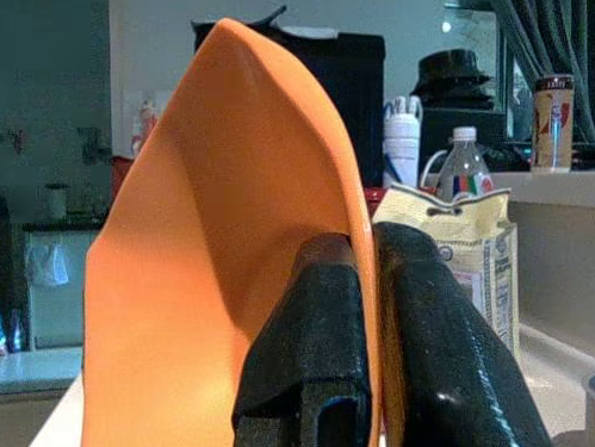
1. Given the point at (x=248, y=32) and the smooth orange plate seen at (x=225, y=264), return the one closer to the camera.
Should be the point at (x=248, y=32).
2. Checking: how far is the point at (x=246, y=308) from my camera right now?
Around 16.0 centimeters.
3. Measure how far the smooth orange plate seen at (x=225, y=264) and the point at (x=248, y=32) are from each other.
Somewhere around 7.8 centimeters.
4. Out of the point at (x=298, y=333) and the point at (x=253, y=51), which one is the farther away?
The point at (x=253, y=51), I'd say.
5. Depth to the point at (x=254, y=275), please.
Around 15.5 centimeters.
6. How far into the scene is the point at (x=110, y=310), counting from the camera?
I'd say 16.9 centimeters.
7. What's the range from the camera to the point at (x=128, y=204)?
16.8 centimeters from the camera.
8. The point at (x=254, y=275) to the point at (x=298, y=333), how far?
Somewhere around 9.2 centimeters.
